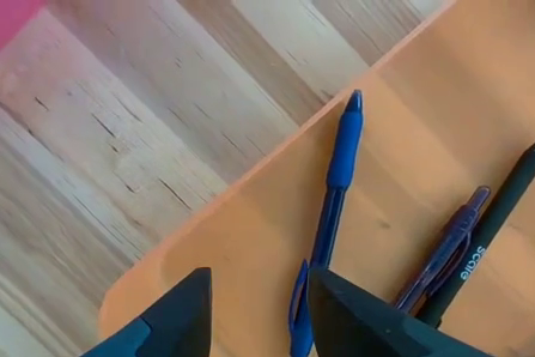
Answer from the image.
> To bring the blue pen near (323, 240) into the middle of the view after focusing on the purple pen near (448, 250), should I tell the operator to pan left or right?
left
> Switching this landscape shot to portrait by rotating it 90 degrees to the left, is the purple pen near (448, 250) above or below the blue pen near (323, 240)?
above
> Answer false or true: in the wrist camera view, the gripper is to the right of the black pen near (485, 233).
false
